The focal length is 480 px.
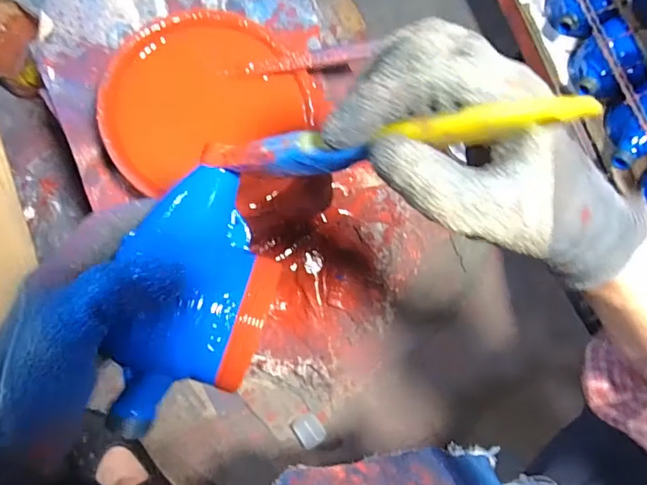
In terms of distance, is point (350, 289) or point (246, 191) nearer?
point (246, 191)

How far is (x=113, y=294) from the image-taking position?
20.0cm

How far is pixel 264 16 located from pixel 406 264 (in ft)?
1.235

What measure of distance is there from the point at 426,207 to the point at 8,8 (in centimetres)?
66.0

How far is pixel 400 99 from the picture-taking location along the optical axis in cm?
18.4

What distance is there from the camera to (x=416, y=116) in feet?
0.627

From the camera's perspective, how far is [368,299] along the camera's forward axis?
658mm

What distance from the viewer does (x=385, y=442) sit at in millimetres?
682

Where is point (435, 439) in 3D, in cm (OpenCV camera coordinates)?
(16.2, 28.5, 69.3)

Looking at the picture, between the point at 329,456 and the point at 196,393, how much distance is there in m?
0.203

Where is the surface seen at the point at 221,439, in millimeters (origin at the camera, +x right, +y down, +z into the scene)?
(-137, 264, 640)

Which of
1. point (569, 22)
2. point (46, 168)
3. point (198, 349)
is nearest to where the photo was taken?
point (198, 349)

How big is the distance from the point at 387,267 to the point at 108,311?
0.497m

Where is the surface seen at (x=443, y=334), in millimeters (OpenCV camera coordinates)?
(175, 135, 697)

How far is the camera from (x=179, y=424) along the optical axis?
0.629 metres

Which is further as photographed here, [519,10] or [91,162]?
[519,10]

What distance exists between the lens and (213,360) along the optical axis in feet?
0.778

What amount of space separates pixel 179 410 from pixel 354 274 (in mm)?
292

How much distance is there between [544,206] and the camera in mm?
197

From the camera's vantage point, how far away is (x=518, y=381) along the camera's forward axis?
0.710m

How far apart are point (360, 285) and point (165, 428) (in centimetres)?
31.8

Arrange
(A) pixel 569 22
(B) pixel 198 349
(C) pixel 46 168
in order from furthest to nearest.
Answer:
(C) pixel 46 168, (A) pixel 569 22, (B) pixel 198 349

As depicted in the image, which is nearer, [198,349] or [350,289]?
[198,349]
